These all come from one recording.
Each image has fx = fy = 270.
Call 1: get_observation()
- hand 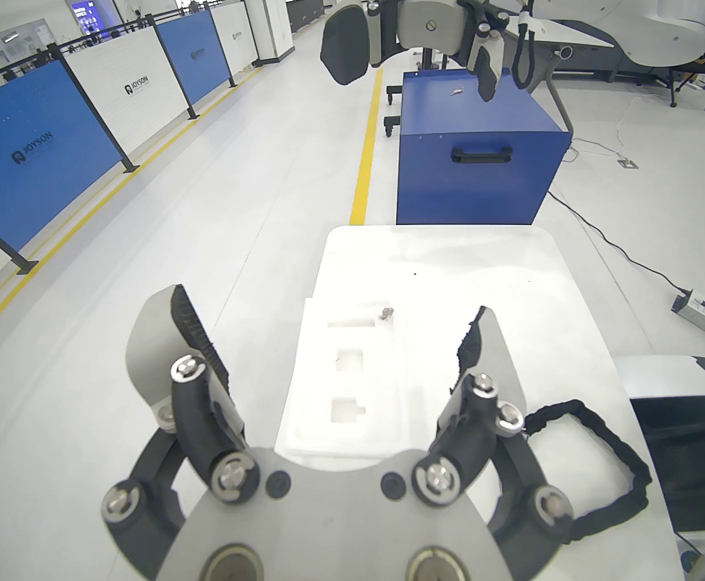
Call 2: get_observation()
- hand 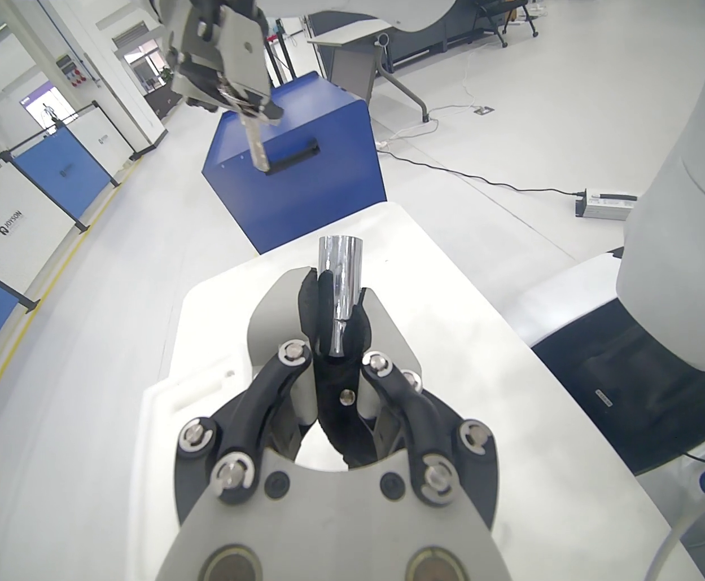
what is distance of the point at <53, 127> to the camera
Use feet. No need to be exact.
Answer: I'd estimate 11 ft.
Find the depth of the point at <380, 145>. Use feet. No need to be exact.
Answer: Somewhere near 8 ft.
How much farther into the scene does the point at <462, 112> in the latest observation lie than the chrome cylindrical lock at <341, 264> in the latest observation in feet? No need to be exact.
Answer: Close to 7 ft.
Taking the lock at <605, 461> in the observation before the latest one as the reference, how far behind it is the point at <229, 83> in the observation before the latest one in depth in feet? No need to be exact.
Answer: Approximately 13 ft.
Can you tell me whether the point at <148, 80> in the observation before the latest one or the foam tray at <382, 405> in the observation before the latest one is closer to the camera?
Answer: It looks like the foam tray at <382, 405> in the observation before the latest one is nearer.
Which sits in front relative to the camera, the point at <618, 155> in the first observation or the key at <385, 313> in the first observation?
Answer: the key at <385, 313> in the first observation
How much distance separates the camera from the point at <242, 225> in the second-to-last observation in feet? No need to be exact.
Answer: Its depth is about 6 ft.
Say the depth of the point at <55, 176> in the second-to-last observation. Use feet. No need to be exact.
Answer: The point at <55, 176> in the second-to-last observation sits about 7 ft away.
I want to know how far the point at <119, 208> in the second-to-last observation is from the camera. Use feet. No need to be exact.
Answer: Its depth is about 7 ft.
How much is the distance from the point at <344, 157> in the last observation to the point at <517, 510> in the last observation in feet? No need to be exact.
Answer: Approximately 2 ft.
